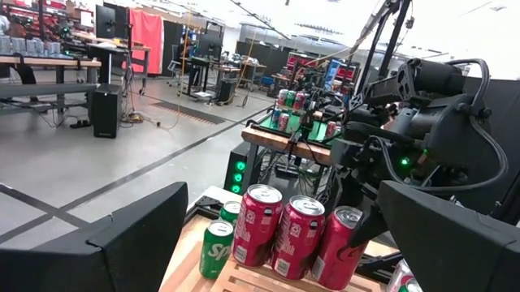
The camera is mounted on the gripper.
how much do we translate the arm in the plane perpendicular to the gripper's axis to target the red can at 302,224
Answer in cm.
right by 4.9 / down by 18.0
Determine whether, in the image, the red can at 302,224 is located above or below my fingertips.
below
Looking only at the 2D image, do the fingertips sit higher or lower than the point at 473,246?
higher
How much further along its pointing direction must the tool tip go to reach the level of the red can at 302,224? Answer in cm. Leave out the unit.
22.7
